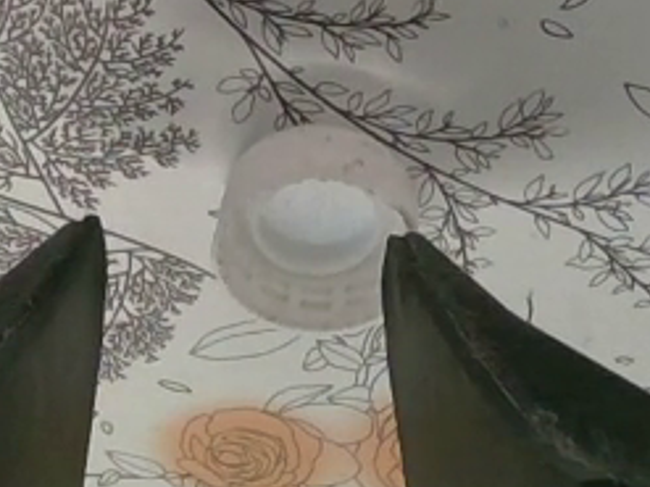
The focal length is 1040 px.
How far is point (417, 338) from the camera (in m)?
0.117
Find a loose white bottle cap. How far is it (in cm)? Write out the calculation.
Location: (311, 219)
Endpoints: (274, 318), (349, 130)
Span in pixels = sqrt((349 - 274)**2 + (318 - 130)**2) = 202 px
Physical span ~ 3.3 cm
Depth = focal length * physical span / span in pixels = 1040 * 3.3 / 202 = 17.0 cm
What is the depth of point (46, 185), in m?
0.168
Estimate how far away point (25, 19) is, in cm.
15.1
